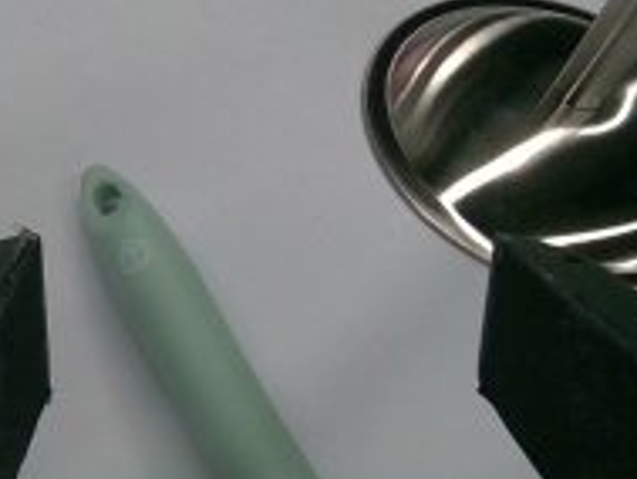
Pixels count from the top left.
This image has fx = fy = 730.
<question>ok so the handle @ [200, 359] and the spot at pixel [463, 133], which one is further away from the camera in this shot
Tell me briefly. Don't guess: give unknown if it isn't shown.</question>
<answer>It's the spot at pixel [463, 133].</answer>
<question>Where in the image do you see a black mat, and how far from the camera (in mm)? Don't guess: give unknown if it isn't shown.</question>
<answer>unknown</answer>
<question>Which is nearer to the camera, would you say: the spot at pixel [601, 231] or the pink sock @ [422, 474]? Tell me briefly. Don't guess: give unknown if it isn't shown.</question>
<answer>unknown</answer>
